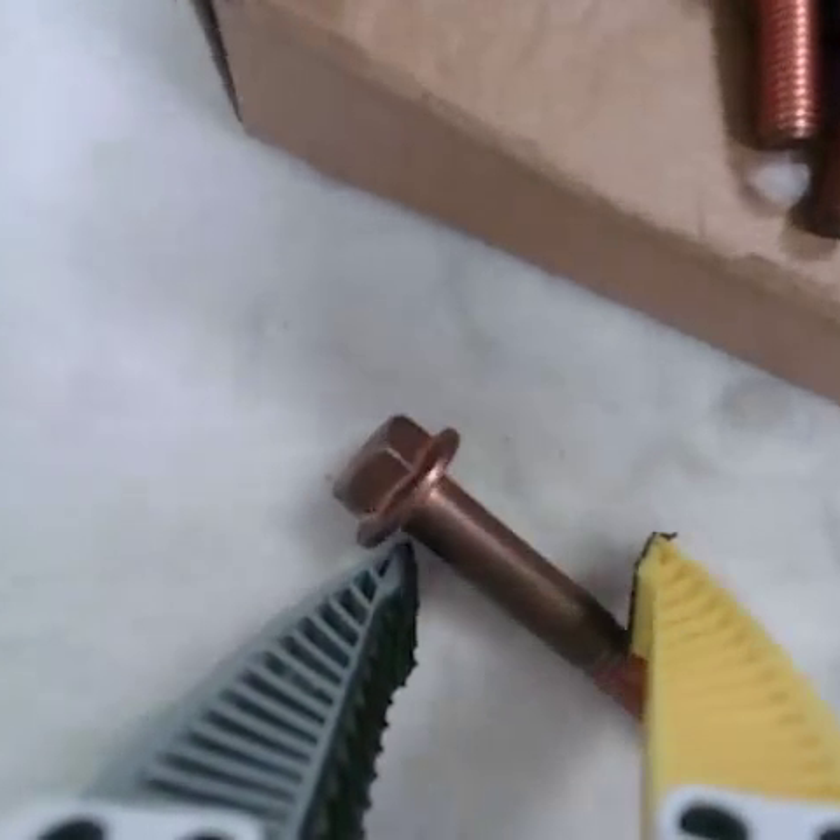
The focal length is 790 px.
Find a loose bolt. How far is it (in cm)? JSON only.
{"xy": [483, 543], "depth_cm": 12.4}
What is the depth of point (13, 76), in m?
0.120
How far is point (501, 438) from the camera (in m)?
0.141
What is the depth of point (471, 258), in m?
0.142
